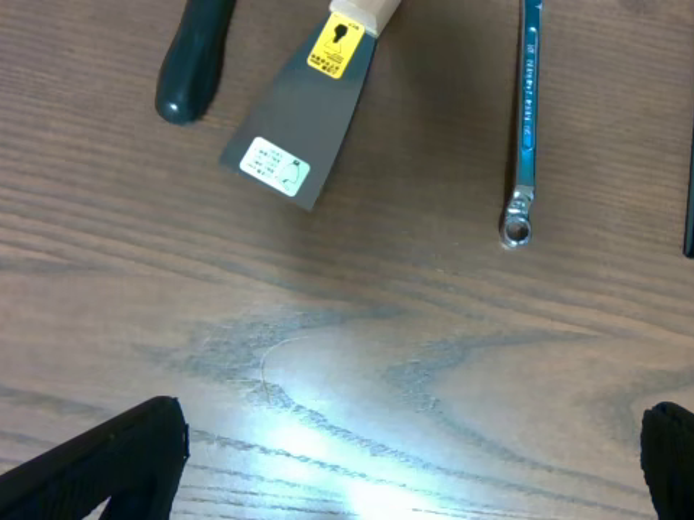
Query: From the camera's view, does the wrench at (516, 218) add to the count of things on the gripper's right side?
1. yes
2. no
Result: 1
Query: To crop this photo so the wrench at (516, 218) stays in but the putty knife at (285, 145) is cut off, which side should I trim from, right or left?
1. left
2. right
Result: 1
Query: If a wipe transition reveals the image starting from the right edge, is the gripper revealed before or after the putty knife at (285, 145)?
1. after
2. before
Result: 2
